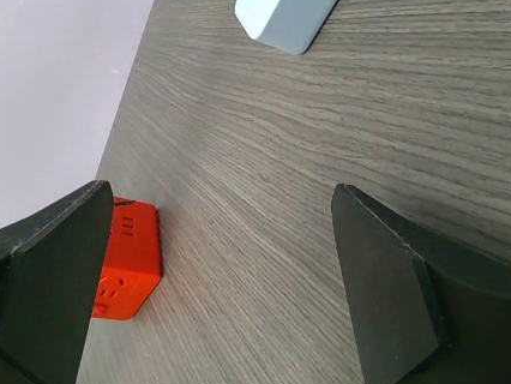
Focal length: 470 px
Question: Would an arrow drawn from the gripper pointing toward the orange adapter aim to the right or left?
Options: left | right
Answer: left

Question: Which image half, left or right, should the arm drop a lid in so it shares a side with the orange adapter?
Options: right | left
Answer: left

